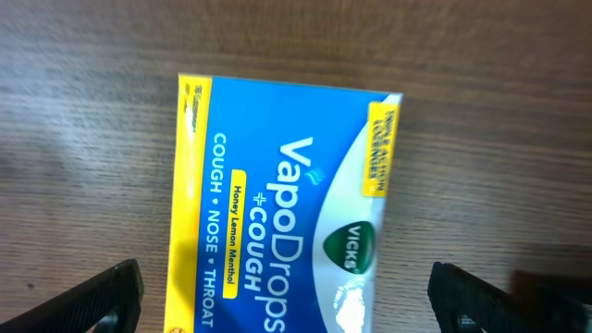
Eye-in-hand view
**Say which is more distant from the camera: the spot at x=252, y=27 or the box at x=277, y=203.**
The spot at x=252, y=27

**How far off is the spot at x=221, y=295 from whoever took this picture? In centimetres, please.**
10.8 cm

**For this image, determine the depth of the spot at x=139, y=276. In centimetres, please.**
9.4 cm

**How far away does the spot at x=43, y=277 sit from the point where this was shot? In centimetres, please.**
14.3 cm

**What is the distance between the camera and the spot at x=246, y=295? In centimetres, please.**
10.8 cm

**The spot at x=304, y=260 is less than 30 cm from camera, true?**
Yes

